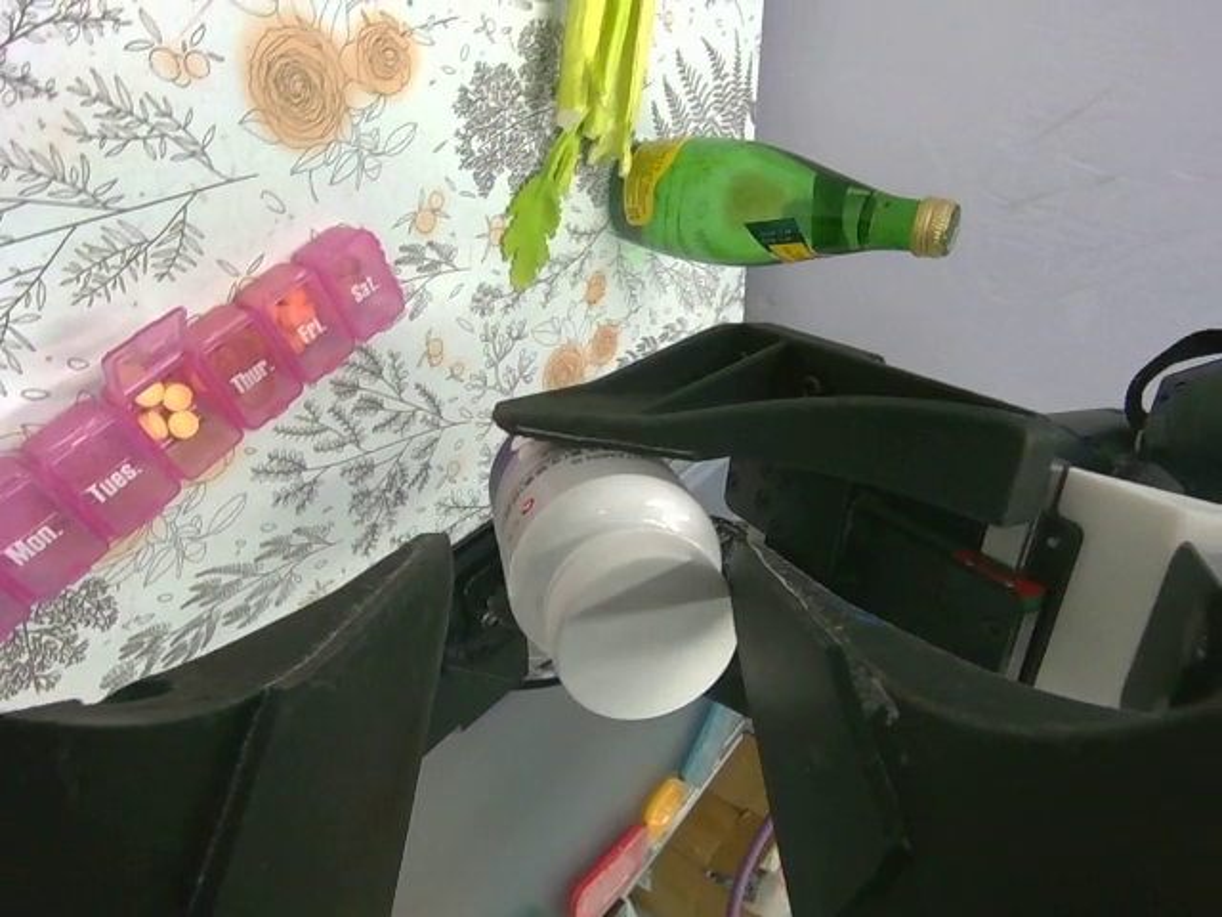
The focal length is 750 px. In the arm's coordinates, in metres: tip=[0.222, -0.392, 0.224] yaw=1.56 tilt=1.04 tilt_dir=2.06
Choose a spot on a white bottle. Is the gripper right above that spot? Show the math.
White bottle: at (617, 587)
Spot straight below the gripper: (589, 555)
Offset right in the image ≈ -0.004 m
Offset up in the image ≈ -0.002 m
Image right, in the arm's axes = (cos(yaw), sin(yaw)) = (cos(1.56), sin(1.56)) = (0.011, 1.000)
Image up, in the arm's axes = (-sin(yaw), cos(yaw)) = (-1.000, 0.011)
Move = offset right · image right + offset up · image up = -0.004 · (0.011, 1.000) + (-0.002) · (-1.000, 0.011) = (0.002, -0.004) m
Target = tip + move = (0.222, -0.392) + (0.002, -0.004) = (0.224, -0.396) m
Length of the move = √(0.002² + (-0.004)²) = 0.004 m
Lined up (within 0.02 m)? 0.004 < 0.02, so yes
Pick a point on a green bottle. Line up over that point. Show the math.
Green bottle: at (701, 199)
Spot straight below the gripper: (589, 555)
Offset right in the image ≈ 0.277 m
Offset up in the image ≈ 0.035 m
Image right, in the arm's axes = (cos(yaw), sin(yaw)) = (cos(1.56), sin(1.56)) = (0.011, 1.000)
Image up, in the arm's axes = (-sin(yaw), cos(yaw)) = (-1.000, 0.011)
Move = offset right · image right + offset up · image up = 0.277 · (0.011, 1.000) + 0.035 · (-1.000, 0.011) = (-0.032, 0.277) m
Target = tip + move = (0.222, -0.392) + (-0.032, 0.277) = (0.190, -0.115) m
Length of the move = √((-0.032)² + 0.277²) = 0.279 m
Lined up already (within 0.02 m)? 0.279 ≥ 0.02, so no
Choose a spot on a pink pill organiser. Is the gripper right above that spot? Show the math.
Pink pill organiser: at (346, 258)
Spot straight below the gripper: (589, 555)
Offset right in the image ≈ 0.085 m (measured in the arm's xy plane; from this camera angle, the point appears left of the landing spot)
Offset up in the image ≈ 0.028 m
Image right, in the arm's axes = (cos(yaw), sin(yaw)) = (cos(1.56), sin(1.56)) = (0.011, 1.000)
Image up, in the arm's axes = (-sin(yaw), cos(yaw)) = (-1.000, 0.011)
Move = offset right · image right + offset up · image up = 0.085 · (0.011, 1.000) + 0.028 · (-1.000, 0.011) = (-0.027, 0.085) m
Target = tip + move = (0.222, -0.392) + (-0.027, 0.085) = (0.195, -0.307) m
Length of the move = √((-0.027)² + 0.085²) = 0.089 m
Lined up (within 0.02 m)? 0.089 ≥ 0.02, so no
